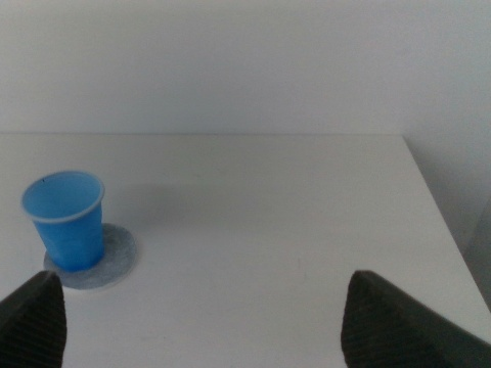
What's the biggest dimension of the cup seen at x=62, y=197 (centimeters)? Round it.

About 9 cm

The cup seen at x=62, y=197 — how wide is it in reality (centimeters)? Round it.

About 6 cm

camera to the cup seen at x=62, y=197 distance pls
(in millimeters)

About 420 mm

